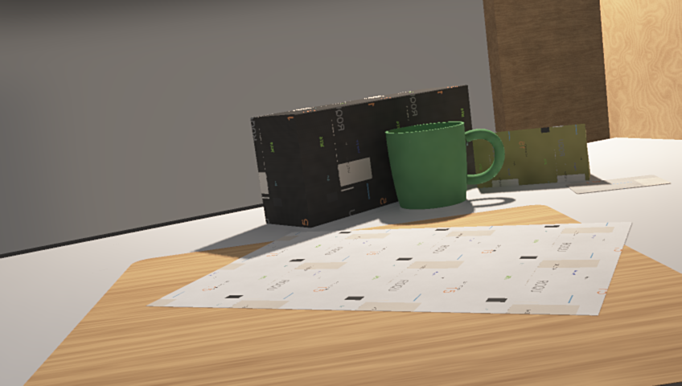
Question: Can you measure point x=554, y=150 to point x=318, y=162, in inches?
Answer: 9.8

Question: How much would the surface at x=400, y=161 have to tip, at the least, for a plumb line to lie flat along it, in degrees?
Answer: 3

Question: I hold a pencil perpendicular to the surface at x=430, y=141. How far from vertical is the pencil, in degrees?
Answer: 89

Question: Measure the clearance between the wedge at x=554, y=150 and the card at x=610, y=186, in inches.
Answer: 0.5

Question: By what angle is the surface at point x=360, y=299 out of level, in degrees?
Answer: 0

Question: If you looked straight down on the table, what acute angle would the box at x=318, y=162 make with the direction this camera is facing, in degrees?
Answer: 49

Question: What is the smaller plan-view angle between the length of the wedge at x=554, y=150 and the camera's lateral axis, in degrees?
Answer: 19

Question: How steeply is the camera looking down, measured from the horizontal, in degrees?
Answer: 9

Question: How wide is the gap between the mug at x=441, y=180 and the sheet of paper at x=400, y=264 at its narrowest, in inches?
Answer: 3.2

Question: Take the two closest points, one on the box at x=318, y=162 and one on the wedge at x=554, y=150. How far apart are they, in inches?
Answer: 0.9

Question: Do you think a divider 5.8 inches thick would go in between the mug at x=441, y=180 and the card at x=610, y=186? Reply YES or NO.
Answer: NO.

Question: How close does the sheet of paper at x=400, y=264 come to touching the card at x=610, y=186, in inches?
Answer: 4.9

